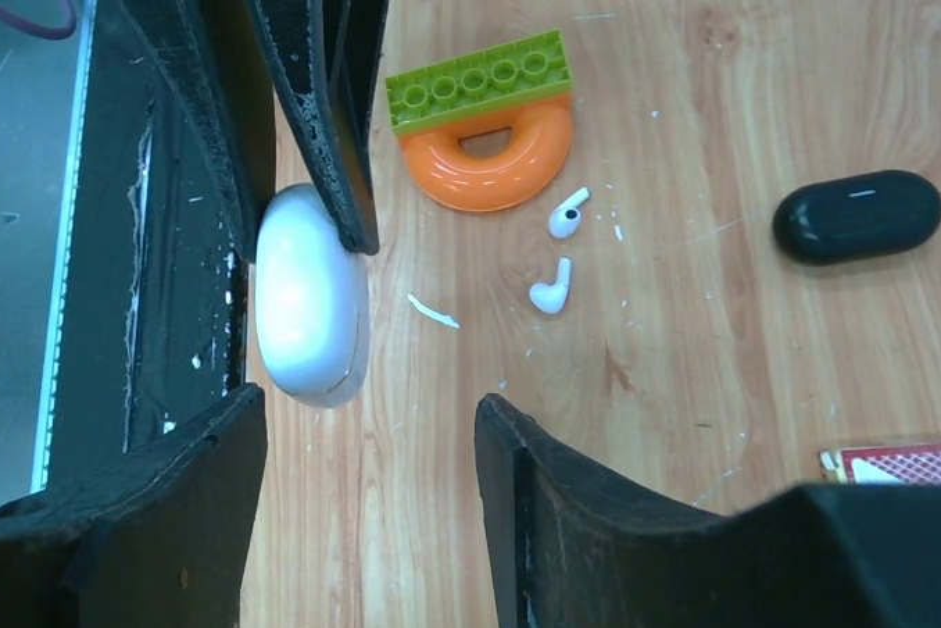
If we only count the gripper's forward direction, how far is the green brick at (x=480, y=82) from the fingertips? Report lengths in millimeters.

227 millimeters.

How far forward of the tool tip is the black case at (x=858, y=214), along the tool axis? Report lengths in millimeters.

130 millimeters.

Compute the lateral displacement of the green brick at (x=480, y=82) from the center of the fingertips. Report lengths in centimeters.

5.3 centimeters right.

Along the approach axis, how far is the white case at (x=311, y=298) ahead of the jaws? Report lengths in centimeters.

0.6 centimeters.

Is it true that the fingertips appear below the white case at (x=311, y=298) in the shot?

Yes.

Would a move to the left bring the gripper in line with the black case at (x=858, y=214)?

No.

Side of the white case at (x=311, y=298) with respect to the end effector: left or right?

Left.

